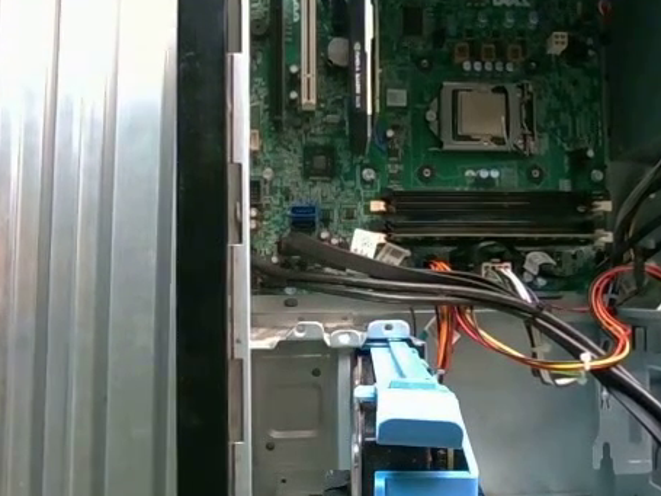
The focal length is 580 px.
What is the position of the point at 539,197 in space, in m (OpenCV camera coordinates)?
(0.139, -0.034, 0.375)

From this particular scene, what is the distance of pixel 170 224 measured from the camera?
397 millimetres

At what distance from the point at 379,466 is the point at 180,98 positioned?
6.41 inches

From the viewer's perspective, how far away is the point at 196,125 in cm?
22.3

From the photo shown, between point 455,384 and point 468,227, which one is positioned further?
point 455,384

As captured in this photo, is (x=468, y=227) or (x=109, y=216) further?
(x=109, y=216)

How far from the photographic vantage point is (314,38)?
37.7cm

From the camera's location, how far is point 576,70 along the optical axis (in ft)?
1.277

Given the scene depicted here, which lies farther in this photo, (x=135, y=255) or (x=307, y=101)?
(x=135, y=255)

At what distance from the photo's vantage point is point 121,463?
0.382 meters

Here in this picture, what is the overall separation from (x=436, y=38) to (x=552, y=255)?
0.541 feet

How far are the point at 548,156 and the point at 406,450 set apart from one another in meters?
0.317

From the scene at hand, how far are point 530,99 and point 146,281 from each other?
0.287m

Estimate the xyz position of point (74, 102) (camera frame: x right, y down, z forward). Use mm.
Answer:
(-173, -98, 404)

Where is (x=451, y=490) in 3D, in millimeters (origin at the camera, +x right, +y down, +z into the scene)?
(24, 48, 109)

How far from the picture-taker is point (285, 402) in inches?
15.06

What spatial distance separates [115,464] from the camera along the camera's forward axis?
0.382 metres

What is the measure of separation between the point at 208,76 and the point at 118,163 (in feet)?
0.658

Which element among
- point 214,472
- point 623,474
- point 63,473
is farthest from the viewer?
point 63,473

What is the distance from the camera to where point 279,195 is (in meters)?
0.379

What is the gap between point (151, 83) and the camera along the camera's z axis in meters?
0.406

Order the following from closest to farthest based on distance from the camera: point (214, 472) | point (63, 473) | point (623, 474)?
point (214, 472), point (623, 474), point (63, 473)

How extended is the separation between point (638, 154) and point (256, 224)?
258 mm
